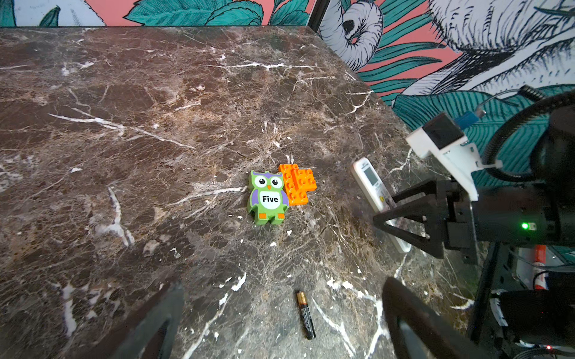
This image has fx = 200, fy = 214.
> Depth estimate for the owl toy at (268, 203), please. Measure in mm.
268 mm.
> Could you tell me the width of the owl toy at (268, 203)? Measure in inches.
2.1 in.
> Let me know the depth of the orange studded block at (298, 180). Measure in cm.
30.4 cm.
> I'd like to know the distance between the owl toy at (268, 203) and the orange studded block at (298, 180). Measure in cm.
6.3 cm.
